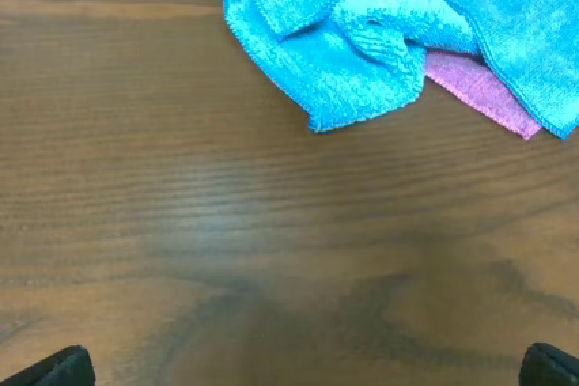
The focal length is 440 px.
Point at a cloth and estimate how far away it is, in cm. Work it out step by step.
Location: (457, 71)
Opposite edges: (428, 51), (539, 130)
Span in the image = √((539 − 428)² + (130 − 51)²) = 136 px
True span ≈ 8.2 cm
Distance from the camera = focal length × true span / span in the image = 440 × 8.2 / 136 = 26.5 cm
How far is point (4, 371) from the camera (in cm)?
16.7
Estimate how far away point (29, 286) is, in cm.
18.3
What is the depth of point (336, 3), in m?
0.251
